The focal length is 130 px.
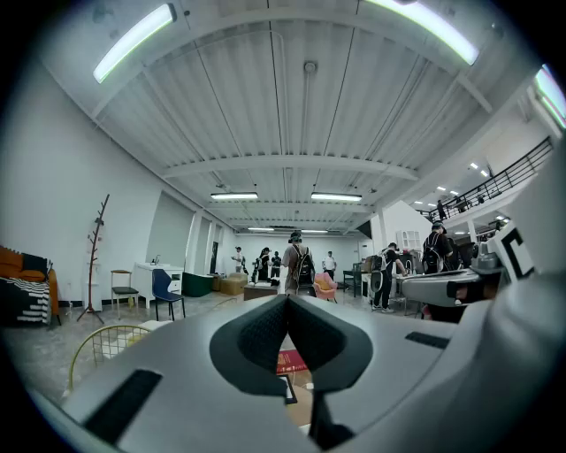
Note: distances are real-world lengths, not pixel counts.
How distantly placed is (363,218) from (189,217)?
5807 millimetres

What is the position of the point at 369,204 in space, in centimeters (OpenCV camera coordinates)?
(263.3, -75.8, 381.6)

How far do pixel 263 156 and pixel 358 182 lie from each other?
2141 millimetres

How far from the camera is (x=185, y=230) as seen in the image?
11.532 ft

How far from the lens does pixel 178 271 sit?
8.313 feet

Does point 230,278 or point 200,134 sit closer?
point 200,134

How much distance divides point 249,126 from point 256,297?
2.38 m

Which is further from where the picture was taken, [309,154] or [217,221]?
[217,221]

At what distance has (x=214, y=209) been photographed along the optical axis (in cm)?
407.9

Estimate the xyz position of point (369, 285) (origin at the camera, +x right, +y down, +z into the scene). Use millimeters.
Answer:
(2263, 1541, 3149)

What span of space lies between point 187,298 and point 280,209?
12.268 feet

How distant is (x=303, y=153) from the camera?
2100 mm

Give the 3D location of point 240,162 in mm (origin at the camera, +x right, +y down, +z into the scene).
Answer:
(-784, -1162, 2140)

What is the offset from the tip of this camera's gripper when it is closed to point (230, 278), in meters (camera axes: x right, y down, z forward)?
(-1.875, 1.617, 4.069)

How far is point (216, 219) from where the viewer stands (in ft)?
15.66

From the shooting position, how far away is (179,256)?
3.25 m

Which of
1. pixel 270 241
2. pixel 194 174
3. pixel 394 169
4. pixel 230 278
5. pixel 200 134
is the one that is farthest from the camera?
pixel 270 241

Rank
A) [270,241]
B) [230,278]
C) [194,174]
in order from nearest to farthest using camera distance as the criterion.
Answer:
1. [194,174]
2. [230,278]
3. [270,241]

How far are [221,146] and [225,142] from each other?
12.4 cm

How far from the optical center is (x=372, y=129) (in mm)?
1451

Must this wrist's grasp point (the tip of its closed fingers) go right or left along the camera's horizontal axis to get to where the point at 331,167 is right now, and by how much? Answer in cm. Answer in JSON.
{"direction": "right", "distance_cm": 77.3}

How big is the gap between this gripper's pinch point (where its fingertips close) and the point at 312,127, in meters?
2.12

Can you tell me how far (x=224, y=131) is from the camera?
163.2 cm

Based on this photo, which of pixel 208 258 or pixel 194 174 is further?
pixel 208 258

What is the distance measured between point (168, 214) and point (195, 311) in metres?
2.47

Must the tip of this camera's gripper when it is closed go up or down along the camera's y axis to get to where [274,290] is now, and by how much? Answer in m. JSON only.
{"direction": "down", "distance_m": 0.777}

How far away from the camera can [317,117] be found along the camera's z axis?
55.94 inches
